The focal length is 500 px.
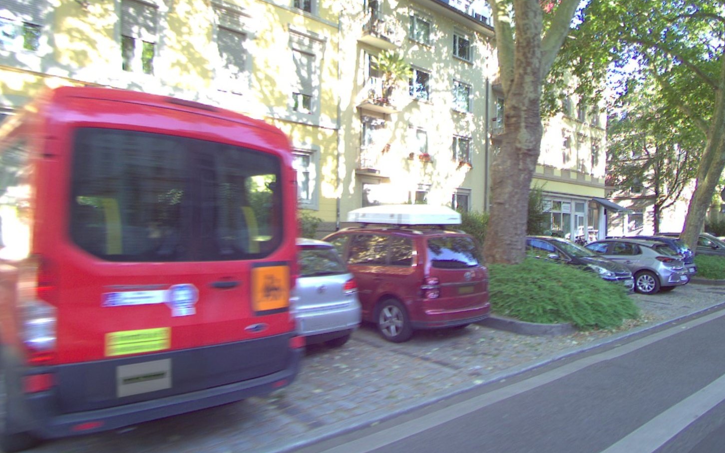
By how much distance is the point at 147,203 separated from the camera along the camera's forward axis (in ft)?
10.8

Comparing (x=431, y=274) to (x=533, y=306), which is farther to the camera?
(x=533, y=306)

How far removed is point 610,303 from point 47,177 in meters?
9.03

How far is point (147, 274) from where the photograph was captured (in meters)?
3.21

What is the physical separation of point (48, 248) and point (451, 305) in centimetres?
528

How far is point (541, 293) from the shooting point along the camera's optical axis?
8.52 m

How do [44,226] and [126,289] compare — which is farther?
[126,289]

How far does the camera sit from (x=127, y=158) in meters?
3.20

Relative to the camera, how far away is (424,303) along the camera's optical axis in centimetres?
695

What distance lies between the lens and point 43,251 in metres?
2.90

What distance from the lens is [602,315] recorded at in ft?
28.0

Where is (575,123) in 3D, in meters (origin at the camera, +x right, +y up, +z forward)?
(15.13, 7.05, 35.25)

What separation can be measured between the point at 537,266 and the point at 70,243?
8.41m

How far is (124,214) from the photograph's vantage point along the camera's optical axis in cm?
324

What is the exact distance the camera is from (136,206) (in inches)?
126

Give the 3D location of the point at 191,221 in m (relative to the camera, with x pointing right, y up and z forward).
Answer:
(-1.18, 0.04, 3.42)

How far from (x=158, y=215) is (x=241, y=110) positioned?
1.07 m

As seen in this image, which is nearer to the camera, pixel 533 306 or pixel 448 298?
pixel 448 298

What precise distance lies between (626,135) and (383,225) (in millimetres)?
43944

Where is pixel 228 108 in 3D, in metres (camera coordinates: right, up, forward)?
(-1.02, 0.86, 3.78)

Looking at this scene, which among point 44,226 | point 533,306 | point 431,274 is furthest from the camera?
point 533,306

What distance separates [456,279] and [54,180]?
5.36 m

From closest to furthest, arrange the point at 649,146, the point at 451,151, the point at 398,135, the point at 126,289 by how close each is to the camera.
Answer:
the point at 126,289 → the point at 398,135 → the point at 451,151 → the point at 649,146
